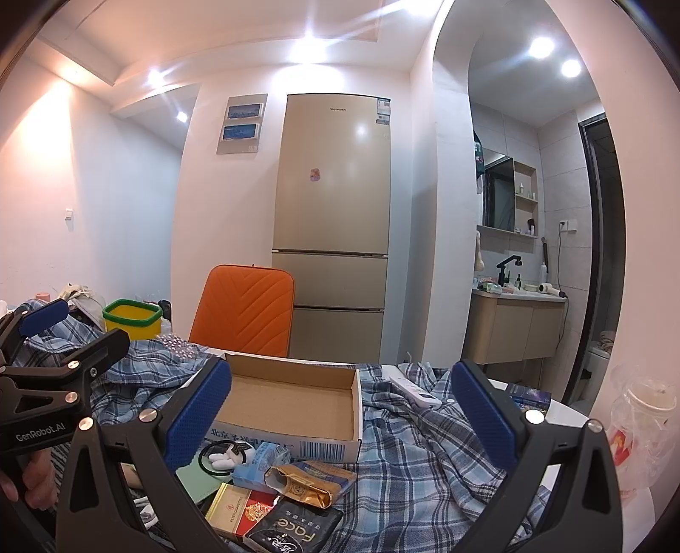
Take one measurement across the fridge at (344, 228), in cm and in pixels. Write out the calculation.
True size ≈ 51.6 cm
Endpoints: (274, 224), (388, 231)
Size in pixels = sqrt((388 - 274)^2 + (231 - 224)^2) = 114 px
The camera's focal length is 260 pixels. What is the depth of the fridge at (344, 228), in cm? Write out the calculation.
Depth = focal length * true size / size in pixels = 260 * 51.6 / 114 = 117.7 cm
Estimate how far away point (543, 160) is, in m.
1.555
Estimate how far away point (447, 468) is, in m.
0.216
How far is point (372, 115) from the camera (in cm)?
108.1
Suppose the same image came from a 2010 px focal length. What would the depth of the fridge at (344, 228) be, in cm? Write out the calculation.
Depth = focal length * true size / size in pixels = 2010 * 51.6 / 114 = 909.8 cm
